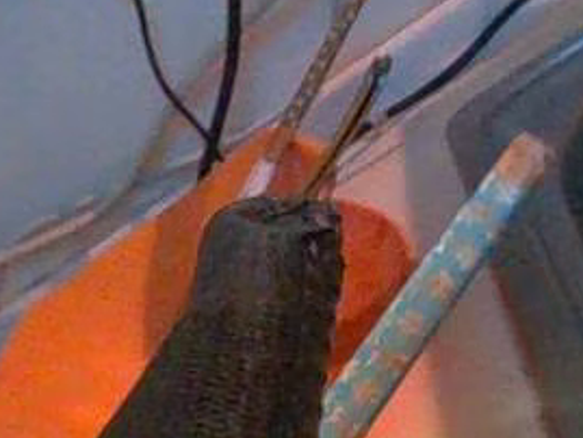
So how far is the surface at x=191, y=42 from the surface at x=389, y=324? Reply in plain English.
That's roughly 0.364 m.
Depth-wise, which is further back, the surface at x=545, y=116 or the surface at x=92, y=81? Reply in plain English.
My answer is the surface at x=92, y=81.
Determine whether the surface at x=389, y=324 is positioned at a distance of less than 0.09 m from the camera.
no
Is it more than 1 m from the camera to the surface at x=135, y=282?
no
What's the distance to the surface at x=490, y=100 from the camera position? Reply in plain English.
0.429 m.
